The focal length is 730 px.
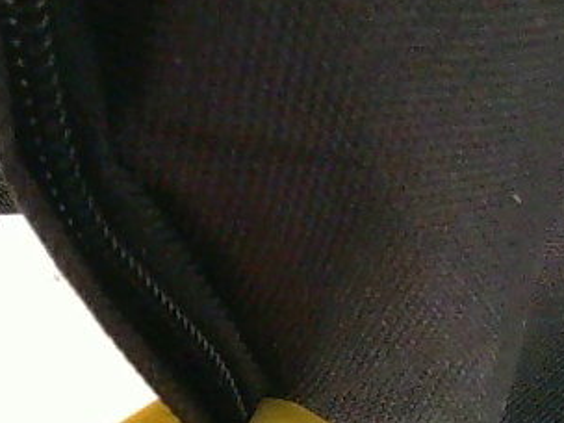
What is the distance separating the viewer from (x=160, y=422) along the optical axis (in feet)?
0.277

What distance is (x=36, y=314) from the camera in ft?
0.738

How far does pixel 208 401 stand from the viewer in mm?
87

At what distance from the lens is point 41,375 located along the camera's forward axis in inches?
9.41

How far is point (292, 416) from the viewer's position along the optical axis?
0.282 feet

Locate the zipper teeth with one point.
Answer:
[38, 41]

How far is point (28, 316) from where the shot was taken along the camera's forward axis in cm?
22.4
